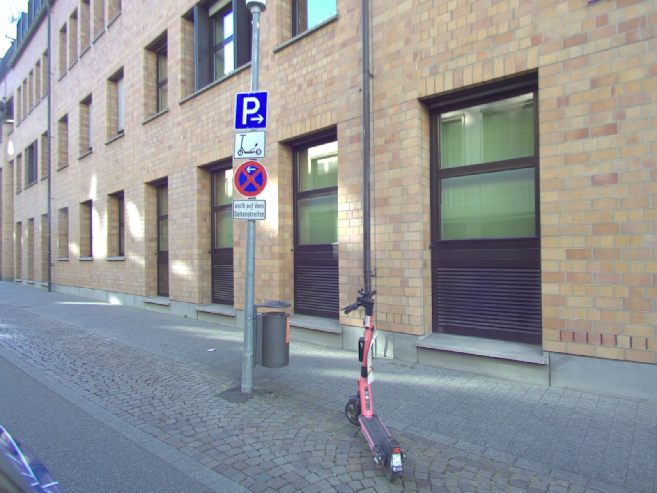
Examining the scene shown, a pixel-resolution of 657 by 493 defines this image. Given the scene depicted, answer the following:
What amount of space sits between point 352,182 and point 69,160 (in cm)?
1536

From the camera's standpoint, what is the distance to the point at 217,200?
32.6 feet

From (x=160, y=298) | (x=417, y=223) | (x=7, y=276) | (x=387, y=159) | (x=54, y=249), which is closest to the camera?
(x=417, y=223)

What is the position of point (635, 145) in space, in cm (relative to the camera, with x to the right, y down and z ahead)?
(306, -98, 398)

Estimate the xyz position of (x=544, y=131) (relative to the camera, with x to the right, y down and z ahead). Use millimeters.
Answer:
(2567, -1328, 4772)

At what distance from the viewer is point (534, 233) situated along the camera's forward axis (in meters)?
4.93

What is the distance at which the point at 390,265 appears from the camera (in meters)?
5.77

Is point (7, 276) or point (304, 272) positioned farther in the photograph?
point (7, 276)

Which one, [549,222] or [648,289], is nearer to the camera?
[648,289]

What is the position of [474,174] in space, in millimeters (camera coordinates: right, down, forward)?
(2020, -962, 5591)

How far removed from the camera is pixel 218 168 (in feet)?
30.9

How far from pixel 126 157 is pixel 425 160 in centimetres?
1039

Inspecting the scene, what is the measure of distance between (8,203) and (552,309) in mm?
31248

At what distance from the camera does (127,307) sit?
40.9ft

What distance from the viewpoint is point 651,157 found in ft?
12.8

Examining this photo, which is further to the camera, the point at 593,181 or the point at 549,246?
the point at 549,246

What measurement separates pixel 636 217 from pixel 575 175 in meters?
0.69

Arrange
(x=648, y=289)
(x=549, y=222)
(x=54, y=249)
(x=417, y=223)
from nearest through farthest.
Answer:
(x=648, y=289), (x=549, y=222), (x=417, y=223), (x=54, y=249)

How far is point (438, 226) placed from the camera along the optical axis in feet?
18.5

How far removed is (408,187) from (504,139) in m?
1.41

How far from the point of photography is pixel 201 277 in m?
9.64

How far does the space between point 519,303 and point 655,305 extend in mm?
1395

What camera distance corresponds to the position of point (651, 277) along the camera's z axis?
3.87m
